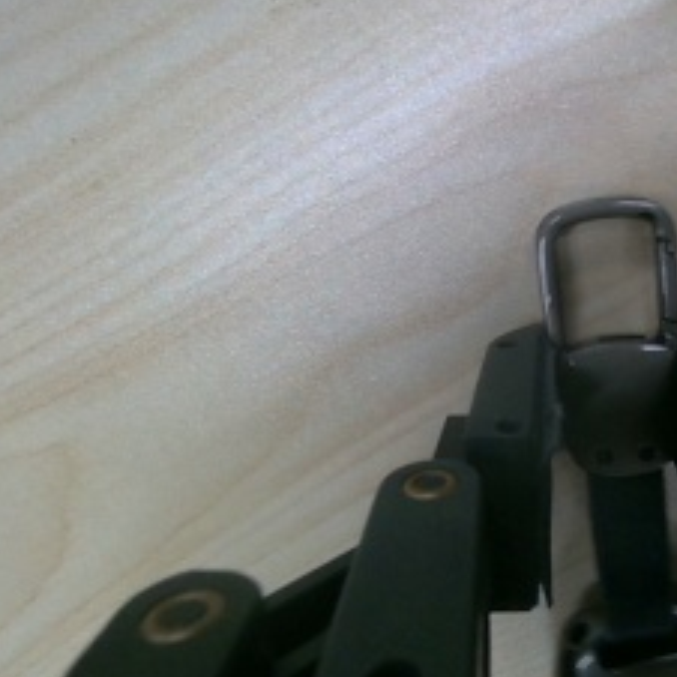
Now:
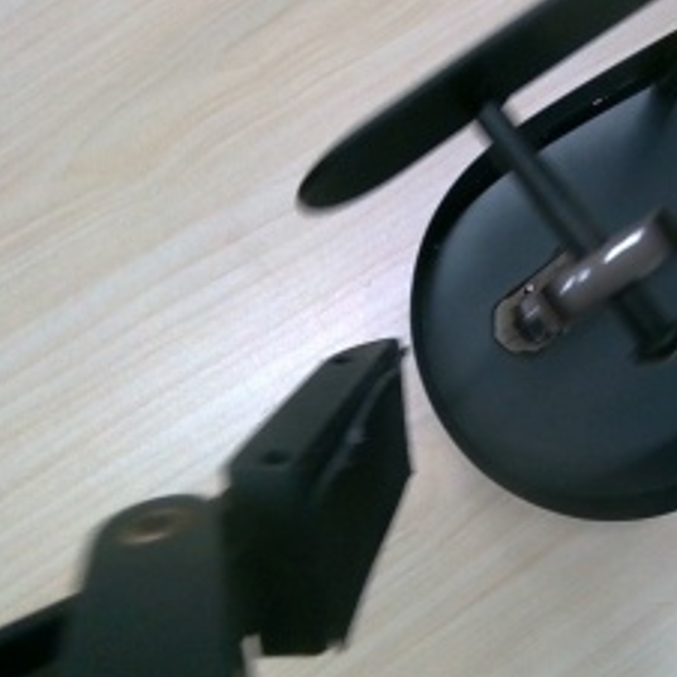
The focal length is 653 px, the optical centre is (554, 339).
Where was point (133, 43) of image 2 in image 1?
out of view
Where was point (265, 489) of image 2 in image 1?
on the gripper
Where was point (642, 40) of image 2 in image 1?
out of view
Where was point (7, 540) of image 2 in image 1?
out of view
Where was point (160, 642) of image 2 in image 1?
on the gripper
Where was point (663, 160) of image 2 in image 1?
out of view
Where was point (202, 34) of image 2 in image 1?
out of view
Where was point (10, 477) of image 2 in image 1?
out of view
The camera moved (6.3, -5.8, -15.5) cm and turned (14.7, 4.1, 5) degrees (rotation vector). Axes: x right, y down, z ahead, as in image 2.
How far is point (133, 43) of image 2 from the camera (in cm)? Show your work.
Same point in image 1: out of view, so can't triangulate
Depth by eye ≈ 24.7 cm
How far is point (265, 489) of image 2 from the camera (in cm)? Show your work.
Same point in image 1: it moves with the camera, so can't triangulate
Depth by eye ≈ 6.5 cm
